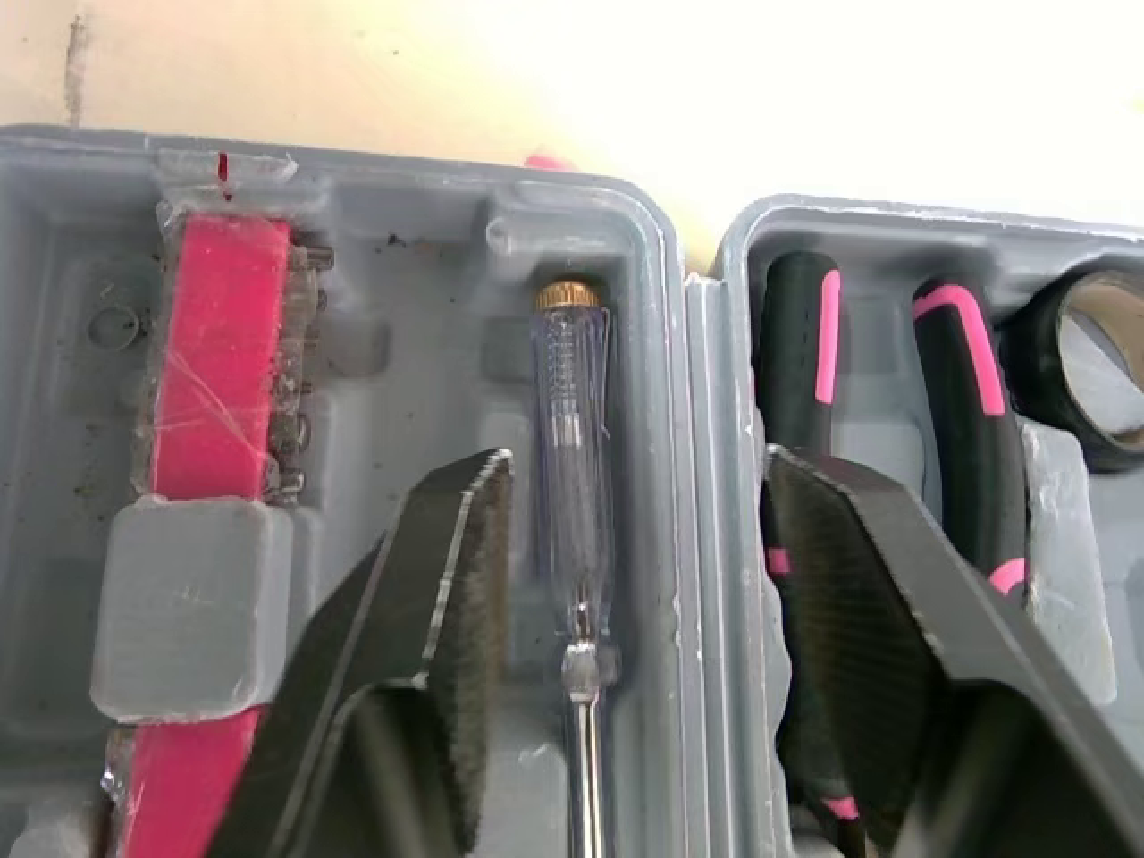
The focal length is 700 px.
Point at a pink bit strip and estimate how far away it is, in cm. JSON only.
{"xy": [832, 285], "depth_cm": 12.5}
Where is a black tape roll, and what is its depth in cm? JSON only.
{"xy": [1105, 295], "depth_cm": 13.8}
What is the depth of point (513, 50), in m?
0.14
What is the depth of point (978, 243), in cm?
13.3
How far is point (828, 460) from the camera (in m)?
0.10
